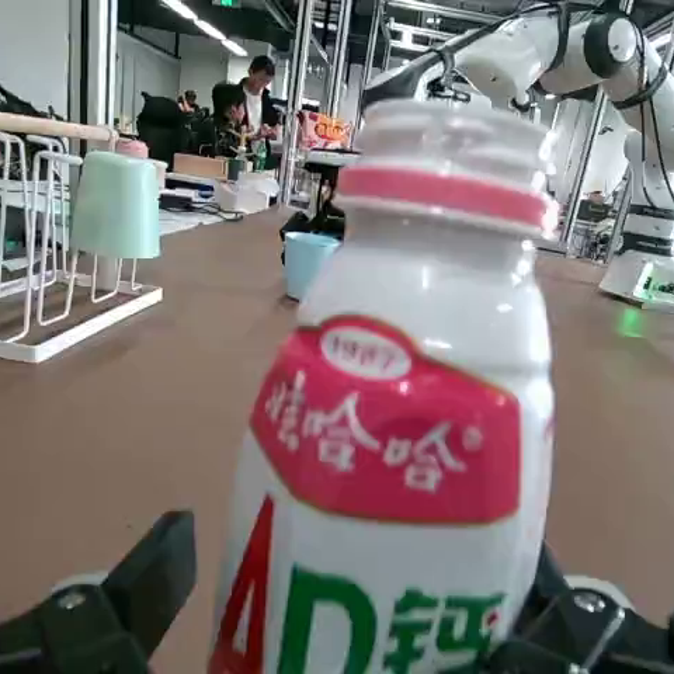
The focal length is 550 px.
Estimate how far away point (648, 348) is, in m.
0.81
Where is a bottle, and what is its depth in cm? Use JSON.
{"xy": [405, 465], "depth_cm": 7.6}
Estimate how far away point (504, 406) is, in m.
0.08
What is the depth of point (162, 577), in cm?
12.0
